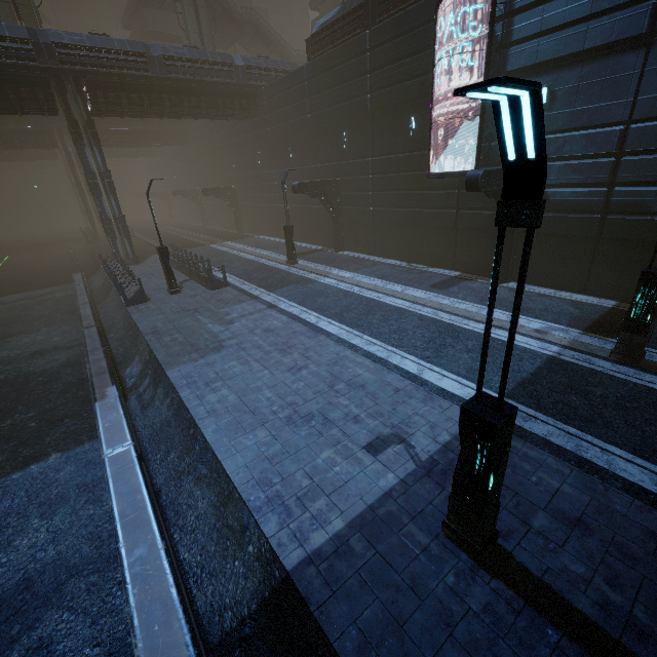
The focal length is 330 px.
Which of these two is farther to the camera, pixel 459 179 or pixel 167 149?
pixel 167 149

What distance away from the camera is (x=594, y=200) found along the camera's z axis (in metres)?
12.1

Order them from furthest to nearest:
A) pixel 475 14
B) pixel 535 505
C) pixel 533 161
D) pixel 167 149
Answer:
1. pixel 167 149
2. pixel 475 14
3. pixel 535 505
4. pixel 533 161

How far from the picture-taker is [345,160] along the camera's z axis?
22.0 m

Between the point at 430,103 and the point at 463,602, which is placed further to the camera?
the point at 430,103

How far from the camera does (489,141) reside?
1421 cm

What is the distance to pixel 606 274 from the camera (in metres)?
12.6

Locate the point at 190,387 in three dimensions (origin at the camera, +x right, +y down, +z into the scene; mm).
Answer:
(-3940, 1685, 9375)

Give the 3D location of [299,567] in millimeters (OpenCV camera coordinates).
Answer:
(-430, 3508, 4828)

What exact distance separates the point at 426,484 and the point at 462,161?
49.3ft

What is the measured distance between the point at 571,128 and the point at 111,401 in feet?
60.4

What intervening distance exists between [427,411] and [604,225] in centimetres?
1063

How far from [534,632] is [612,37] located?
15894 millimetres

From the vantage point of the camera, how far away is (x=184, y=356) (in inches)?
437

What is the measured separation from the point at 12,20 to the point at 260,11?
33166mm

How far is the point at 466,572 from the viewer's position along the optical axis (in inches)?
181

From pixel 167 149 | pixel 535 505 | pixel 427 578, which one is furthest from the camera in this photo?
pixel 167 149

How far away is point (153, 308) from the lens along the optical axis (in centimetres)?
1588

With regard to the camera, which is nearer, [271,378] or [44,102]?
[271,378]

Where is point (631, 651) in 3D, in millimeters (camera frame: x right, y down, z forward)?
(3465, 3687, 3752)

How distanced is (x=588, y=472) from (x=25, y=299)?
3158 centimetres

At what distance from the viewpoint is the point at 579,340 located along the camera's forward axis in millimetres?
10180

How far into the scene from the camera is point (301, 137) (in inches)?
967
